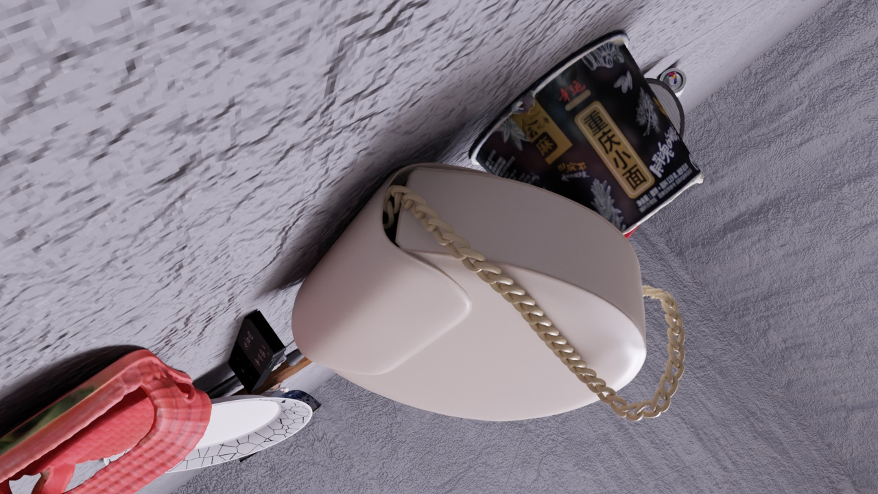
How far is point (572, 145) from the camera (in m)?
0.39
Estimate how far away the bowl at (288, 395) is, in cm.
75.6
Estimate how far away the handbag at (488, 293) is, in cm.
41.5
